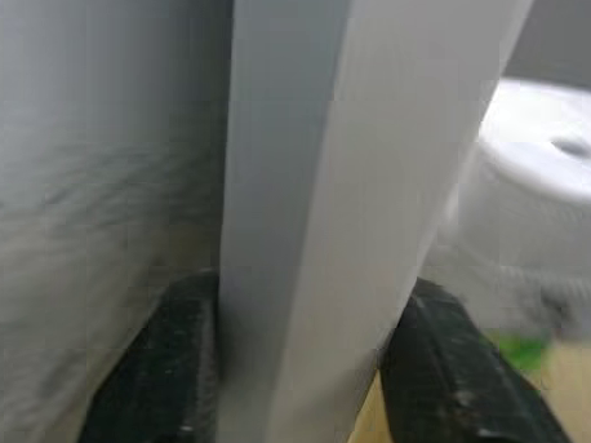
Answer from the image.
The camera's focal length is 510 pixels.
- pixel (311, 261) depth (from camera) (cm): 6.9
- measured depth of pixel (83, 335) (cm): 8.4
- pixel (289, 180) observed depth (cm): 6.3
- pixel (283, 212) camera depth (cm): 6.5
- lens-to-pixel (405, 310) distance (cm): 7.7
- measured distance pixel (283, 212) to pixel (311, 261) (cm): 0.8
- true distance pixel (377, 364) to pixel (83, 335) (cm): 5.0
